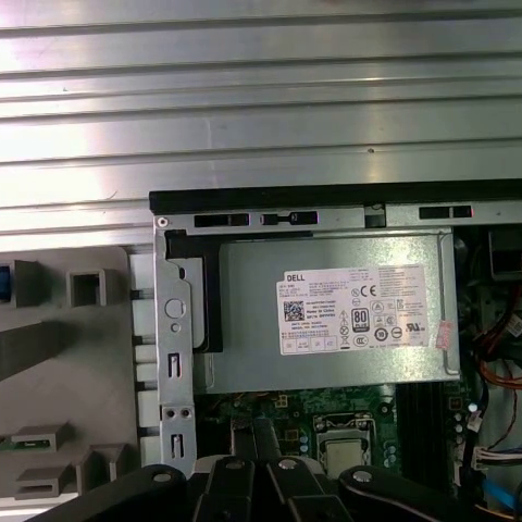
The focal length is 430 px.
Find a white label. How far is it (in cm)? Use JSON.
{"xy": [337, 309], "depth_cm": 22.0}
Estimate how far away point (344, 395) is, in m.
0.358
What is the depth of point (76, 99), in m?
0.380
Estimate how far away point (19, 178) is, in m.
0.376
